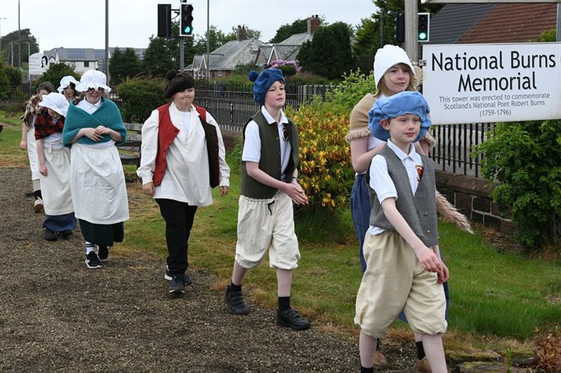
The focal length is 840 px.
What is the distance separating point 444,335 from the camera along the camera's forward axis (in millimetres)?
5551

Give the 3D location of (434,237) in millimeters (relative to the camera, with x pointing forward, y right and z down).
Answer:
(4383, 799, 264)

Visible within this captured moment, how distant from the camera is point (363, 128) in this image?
4.92 metres

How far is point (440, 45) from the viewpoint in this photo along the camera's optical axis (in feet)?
19.2

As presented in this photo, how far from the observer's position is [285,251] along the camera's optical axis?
19.9ft

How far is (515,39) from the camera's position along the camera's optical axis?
114 feet

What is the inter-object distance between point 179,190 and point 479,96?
8.50ft

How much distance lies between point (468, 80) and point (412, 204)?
1926 millimetres

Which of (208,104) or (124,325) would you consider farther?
(208,104)

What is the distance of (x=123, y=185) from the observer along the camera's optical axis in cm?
834

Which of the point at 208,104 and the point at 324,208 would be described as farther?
the point at 208,104

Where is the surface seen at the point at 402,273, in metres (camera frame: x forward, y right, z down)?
(4.31, 0.62, 0.44)

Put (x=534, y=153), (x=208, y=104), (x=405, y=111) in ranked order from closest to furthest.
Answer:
(x=405, y=111) → (x=534, y=153) → (x=208, y=104)

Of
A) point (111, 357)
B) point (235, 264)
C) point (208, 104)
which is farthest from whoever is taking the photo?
point (208, 104)

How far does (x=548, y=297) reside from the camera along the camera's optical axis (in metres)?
6.91

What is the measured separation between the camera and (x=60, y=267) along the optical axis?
26.9ft

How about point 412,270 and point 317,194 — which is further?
point 317,194

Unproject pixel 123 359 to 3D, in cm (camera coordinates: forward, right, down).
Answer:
(524, -97, 108)

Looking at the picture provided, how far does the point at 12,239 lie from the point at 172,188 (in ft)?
11.5

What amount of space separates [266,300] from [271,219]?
83 centimetres

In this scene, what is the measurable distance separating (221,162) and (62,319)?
1.95 metres

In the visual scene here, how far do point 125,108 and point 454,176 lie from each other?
14.6 meters

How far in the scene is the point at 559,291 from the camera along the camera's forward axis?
7062 millimetres
